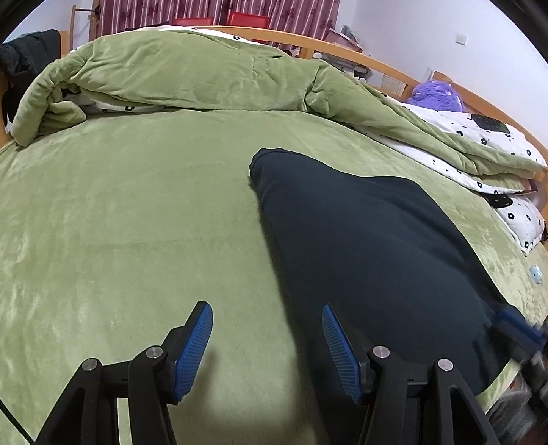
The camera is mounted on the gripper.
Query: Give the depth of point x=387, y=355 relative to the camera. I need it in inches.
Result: It's 2.7 inches away.
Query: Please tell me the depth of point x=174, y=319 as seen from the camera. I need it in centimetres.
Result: It's roughly 16.7 centimetres from the lens.
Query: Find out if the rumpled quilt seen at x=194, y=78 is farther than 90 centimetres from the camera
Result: no
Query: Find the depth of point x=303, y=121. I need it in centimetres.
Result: Depth: 55.5 centimetres.
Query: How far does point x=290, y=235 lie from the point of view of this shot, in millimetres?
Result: Point x=290, y=235 sits about 207 millimetres away.
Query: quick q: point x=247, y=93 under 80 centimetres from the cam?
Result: yes
